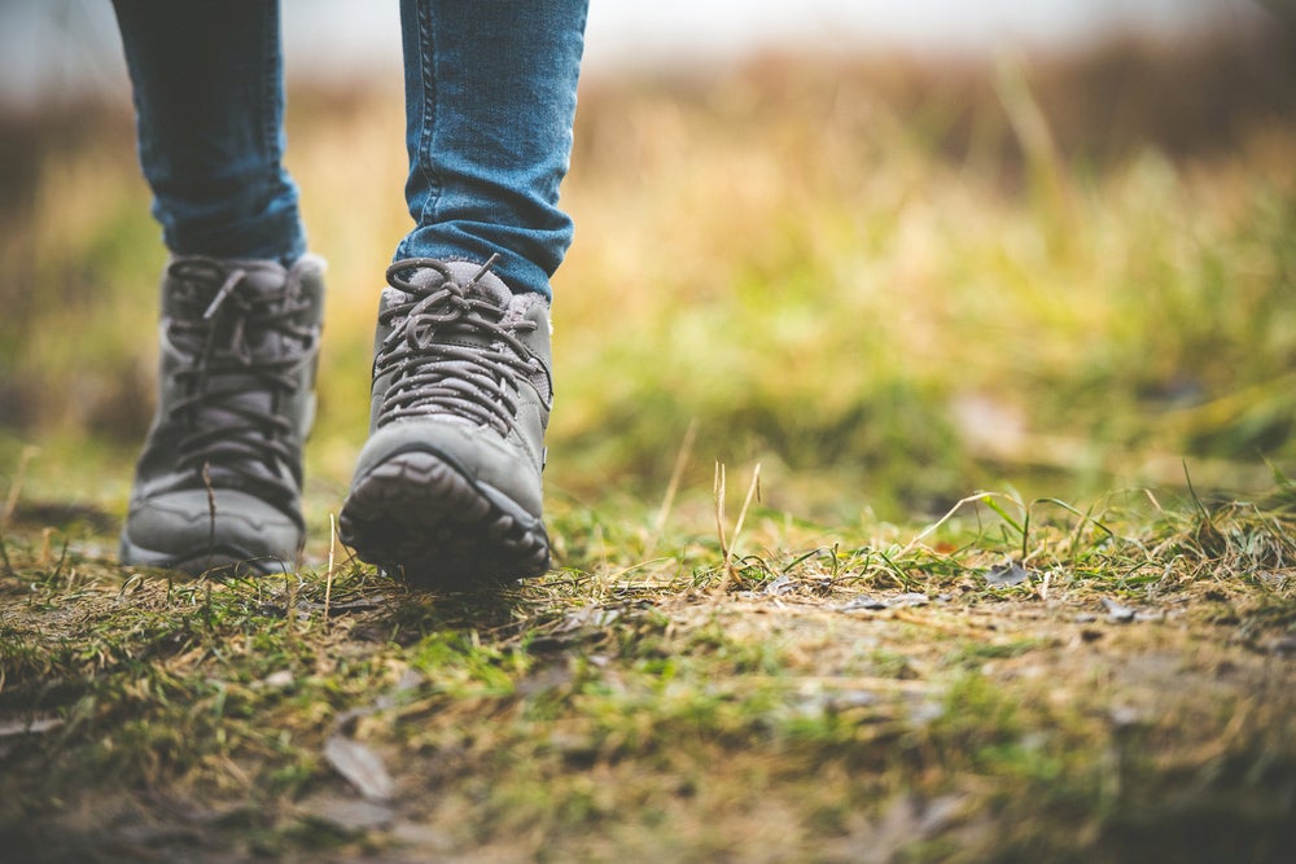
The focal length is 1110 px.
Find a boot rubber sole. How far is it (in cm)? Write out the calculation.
Position in the image: (439, 525)
Edge pixels: (346, 499), (548, 556)
Span in pixels = √((548 - 346)² + (556 - 499)²) = 210 px
Actual span ≈ 10.5 cm
Distance from the camera = focal length · actual span / span in pixels = 1110 · 10.5 / 210 = 55.5 cm
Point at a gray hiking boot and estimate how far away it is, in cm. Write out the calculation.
Position in the image: (455, 429)
Edge pixels: (445, 584), (463, 263)
Span in pixels = √((463 - 445)² + (584 - 263)²) = 322 px
Actual span ≈ 16.9 cm
Distance from the camera = focal length · actual span / span in pixels = 1110 · 16.9 / 322 = 58.3 cm
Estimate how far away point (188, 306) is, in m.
0.768
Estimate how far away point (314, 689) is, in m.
0.522
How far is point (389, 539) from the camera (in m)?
0.556
